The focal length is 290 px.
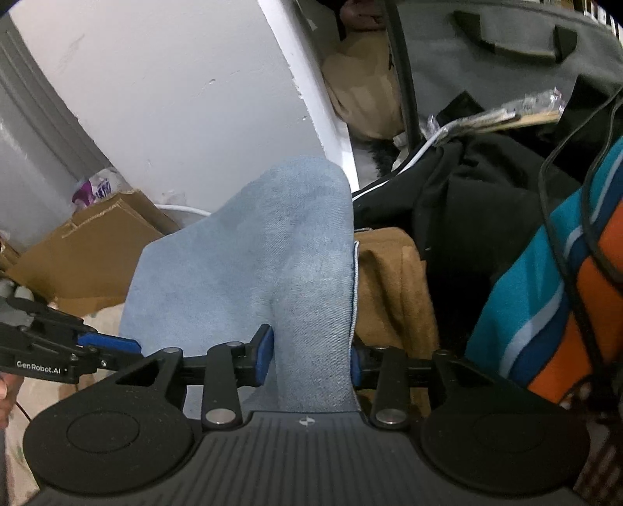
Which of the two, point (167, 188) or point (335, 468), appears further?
point (167, 188)

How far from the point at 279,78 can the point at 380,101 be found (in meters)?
0.287

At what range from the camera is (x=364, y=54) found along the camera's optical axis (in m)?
0.419

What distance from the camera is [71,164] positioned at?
0.450 meters

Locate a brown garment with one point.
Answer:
[389,292]

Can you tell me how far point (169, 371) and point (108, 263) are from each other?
45.3 centimetres

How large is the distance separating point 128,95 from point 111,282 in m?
0.392

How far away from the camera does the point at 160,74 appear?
0.200 m

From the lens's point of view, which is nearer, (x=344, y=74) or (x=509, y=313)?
(x=509, y=313)

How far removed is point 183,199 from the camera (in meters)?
0.322

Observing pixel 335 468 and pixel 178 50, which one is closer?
pixel 335 468

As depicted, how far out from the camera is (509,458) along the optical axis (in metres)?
0.038

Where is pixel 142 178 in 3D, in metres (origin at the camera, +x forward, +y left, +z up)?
(0.294, 0.201, 0.103)

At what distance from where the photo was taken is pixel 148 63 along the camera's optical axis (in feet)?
0.614

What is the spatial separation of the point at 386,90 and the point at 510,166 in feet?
0.920

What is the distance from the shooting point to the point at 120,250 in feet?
1.200

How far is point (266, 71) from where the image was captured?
0.211m

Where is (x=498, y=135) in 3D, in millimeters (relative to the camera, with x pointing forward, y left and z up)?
(251, -204, 143)
